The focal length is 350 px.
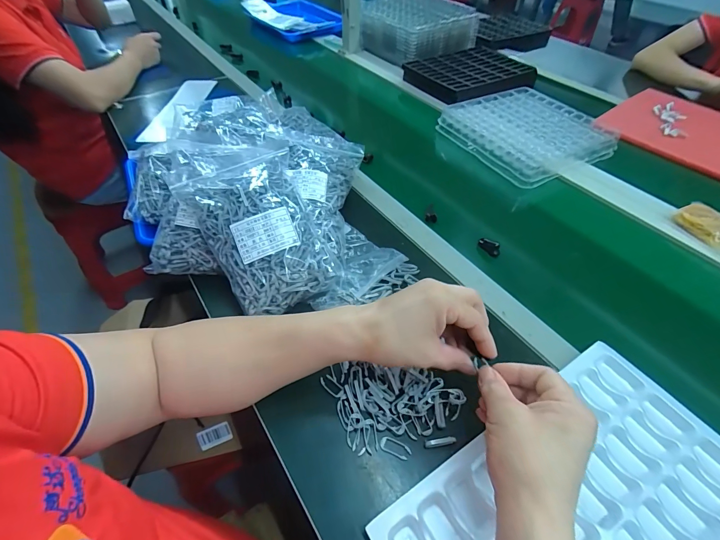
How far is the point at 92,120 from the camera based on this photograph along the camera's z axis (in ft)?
3.084

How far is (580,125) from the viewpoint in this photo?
682mm

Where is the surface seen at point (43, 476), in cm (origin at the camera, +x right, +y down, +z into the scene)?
(-17.9, 11.7, 19.6)

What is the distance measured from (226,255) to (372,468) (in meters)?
0.285

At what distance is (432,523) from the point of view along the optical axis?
30.3cm

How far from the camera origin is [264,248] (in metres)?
0.409

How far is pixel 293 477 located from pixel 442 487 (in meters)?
0.138

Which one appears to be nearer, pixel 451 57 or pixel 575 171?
pixel 575 171

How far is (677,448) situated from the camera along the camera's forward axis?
13.02 inches

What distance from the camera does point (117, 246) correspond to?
4.861ft

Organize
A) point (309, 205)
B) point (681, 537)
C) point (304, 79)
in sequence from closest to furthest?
point (681, 537)
point (309, 205)
point (304, 79)

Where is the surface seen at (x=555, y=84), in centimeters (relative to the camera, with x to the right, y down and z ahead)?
(51.6, -49.1, 91.8)

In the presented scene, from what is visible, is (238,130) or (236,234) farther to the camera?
(238,130)

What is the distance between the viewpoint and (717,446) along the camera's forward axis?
32.8 cm

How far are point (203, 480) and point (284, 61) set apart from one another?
1.280 m

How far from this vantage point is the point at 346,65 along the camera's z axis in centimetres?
105.1

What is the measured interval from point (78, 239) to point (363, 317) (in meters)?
1.243

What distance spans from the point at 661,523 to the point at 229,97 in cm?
90.2

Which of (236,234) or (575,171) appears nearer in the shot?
(236,234)

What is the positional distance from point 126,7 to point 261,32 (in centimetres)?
43.0

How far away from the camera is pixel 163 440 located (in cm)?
54.4

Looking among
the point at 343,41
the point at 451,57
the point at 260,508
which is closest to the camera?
the point at 260,508

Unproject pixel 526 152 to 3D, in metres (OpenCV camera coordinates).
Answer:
(0.302, -0.214, 0.630)
